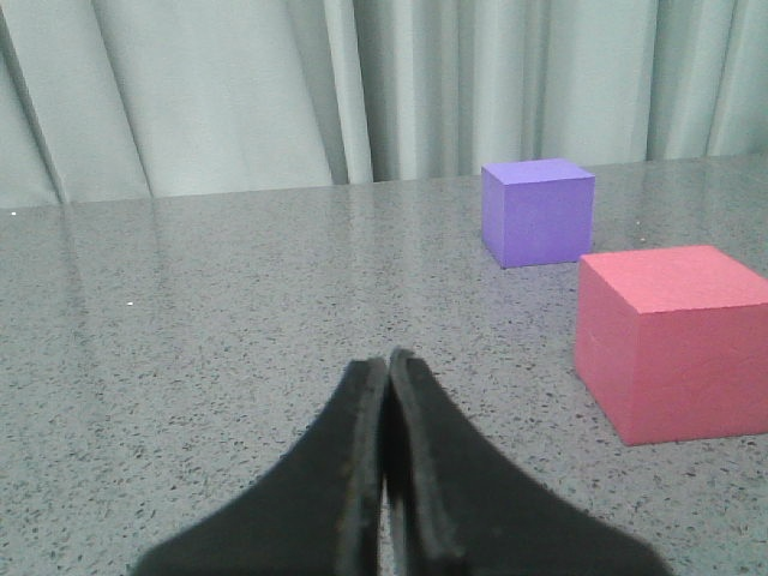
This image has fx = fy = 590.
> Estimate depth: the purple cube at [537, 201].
around 0.388 meters
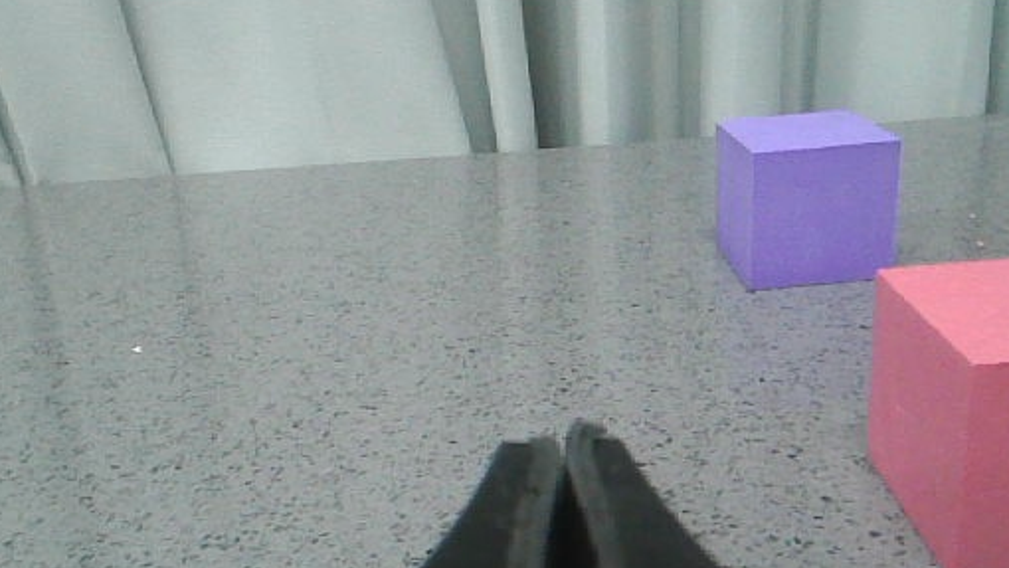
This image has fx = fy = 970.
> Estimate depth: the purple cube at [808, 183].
around 0.389 meters
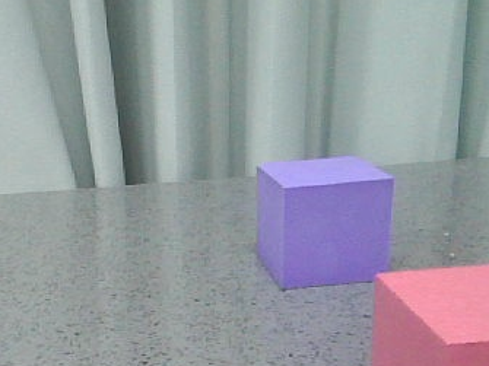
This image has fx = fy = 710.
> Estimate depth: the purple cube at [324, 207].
around 0.388 meters
